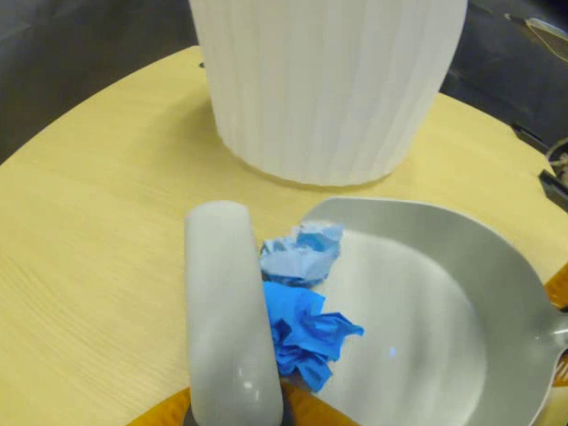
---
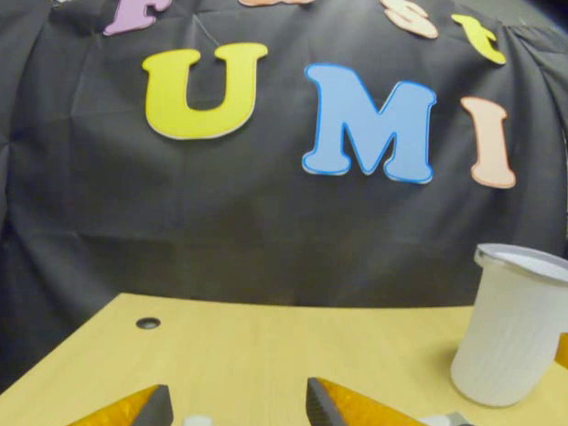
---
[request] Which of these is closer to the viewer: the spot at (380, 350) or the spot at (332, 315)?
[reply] the spot at (380, 350)
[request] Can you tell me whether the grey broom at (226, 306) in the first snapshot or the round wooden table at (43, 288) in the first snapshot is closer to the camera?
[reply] the grey broom
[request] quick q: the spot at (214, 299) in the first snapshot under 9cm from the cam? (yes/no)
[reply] no
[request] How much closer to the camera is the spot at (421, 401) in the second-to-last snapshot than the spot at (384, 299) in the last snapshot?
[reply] 64.4cm
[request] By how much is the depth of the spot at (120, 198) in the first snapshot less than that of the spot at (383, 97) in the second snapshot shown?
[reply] 51.3cm
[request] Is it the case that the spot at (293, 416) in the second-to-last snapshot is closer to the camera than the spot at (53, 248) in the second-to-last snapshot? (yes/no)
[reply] yes
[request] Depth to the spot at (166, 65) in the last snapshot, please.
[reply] 67.3cm
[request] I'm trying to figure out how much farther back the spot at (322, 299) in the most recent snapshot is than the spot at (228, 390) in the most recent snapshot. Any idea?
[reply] 43.7cm
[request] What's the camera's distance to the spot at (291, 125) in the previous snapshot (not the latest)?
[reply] 20.7cm
